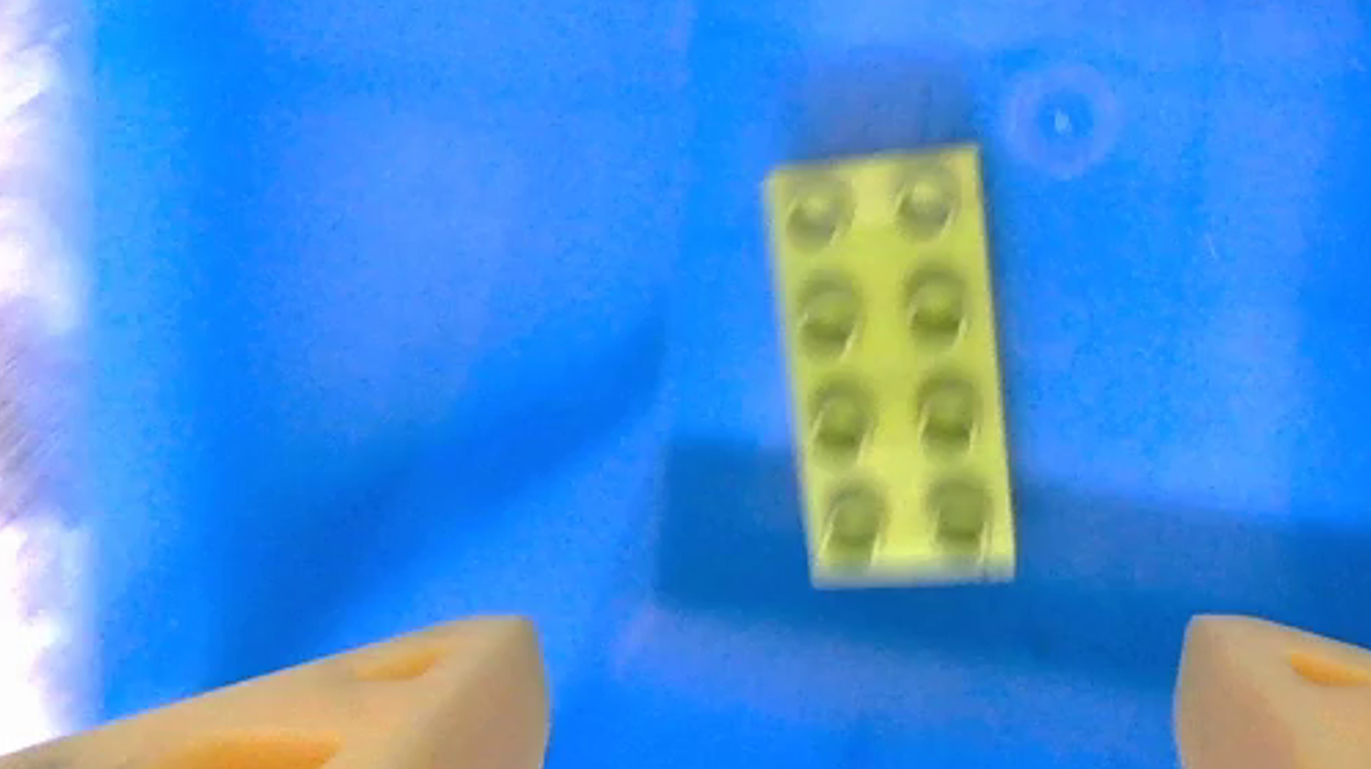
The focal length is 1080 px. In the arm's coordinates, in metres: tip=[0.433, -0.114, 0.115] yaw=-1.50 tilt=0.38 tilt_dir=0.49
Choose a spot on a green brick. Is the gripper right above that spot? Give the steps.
Green brick: at (886, 366)
Spot straight below the gripper: (932, 460)
Offset right in the image ≈ -0.006 m
Offset up in the image ≈ 0.013 m
Image right, in the arm's axes = (cos(yaw), sin(yaw)) = (cos(-1.50), sin(-1.50)) = (0.071, -0.997)
Image up, in the arm's axes = (-sin(yaw), cos(yaw)) = (0.997, 0.071)
Move = offset right * image right + offset up * image up = -0.006 * (0.071, -0.997) + 0.013 * (0.997, 0.071) = (0.013, 0.007) m
New position = tip + move = (0.433, -0.114) + (0.013, 0.007) = (0.446, -0.107) m
Distance to move = sqrt(0.013^2 + 0.007^2) = 0.015 m
Lined up (within 0.02 m)? 0.015 < 0.02, so yes
